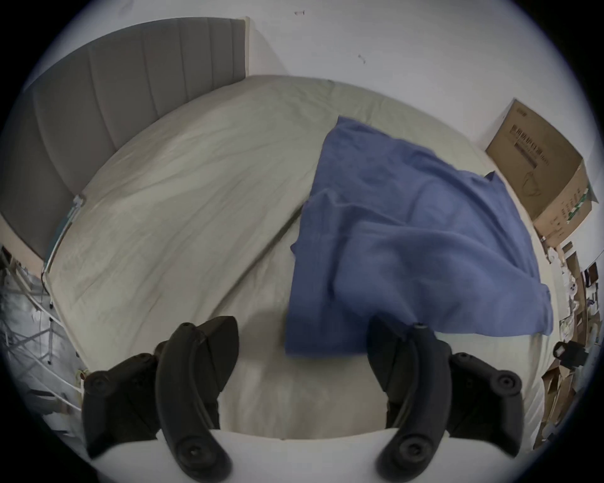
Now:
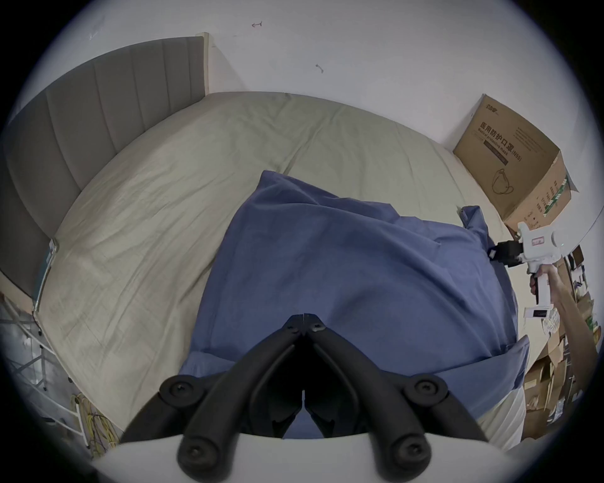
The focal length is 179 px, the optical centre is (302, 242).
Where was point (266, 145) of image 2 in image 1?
[330, 117]
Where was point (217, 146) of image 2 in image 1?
[280, 112]
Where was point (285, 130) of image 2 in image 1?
[343, 108]
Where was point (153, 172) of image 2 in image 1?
[211, 128]
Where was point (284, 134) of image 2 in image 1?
[343, 111]
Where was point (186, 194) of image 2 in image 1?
[258, 145]
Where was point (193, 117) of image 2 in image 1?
[242, 91]
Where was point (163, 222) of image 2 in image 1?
[234, 167]
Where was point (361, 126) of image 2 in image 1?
[407, 116]
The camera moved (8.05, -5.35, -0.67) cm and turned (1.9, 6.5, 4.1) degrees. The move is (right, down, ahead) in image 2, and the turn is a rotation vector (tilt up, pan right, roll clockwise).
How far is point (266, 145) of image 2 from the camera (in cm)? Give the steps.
Match in image 1: (330, 117)
Lens distortion: too large to triangulate
Depth ≈ 33.7 cm
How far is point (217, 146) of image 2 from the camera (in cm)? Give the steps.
Match in image 1: (280, 112)
Lens distortion: too large to triangulate
Depth ≈ 32.0 cm
